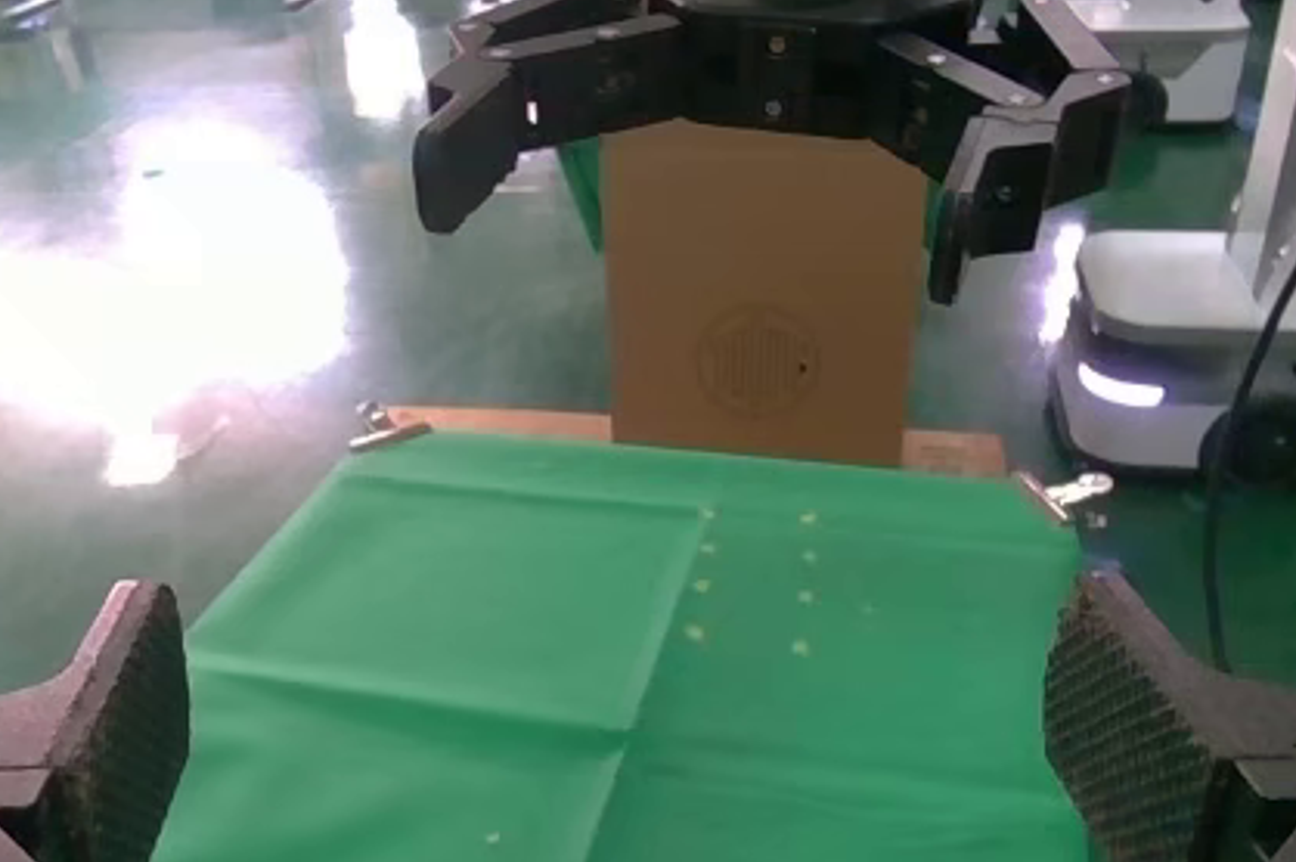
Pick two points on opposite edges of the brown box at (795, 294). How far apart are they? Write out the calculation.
True span ≈ 40.7 cm
Edge pixels: (605, 278), (920, 306)
Span in pixels = √((920 − 605)² + (306 − 278)²) = 316 px
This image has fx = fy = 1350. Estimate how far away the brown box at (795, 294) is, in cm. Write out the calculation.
Depth = focal length × true span ÷ span in pixels = 1350 × 40.7 ÷ 316 = 173.9 cm
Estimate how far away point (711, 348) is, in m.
1.796
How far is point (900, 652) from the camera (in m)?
0.904
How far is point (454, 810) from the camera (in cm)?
77.5
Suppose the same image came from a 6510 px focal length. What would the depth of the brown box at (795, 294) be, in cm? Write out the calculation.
Depth = focal length × true span ÷ span in pixels = 6510 × 40.7 ÷ 316 = 838.5 cm
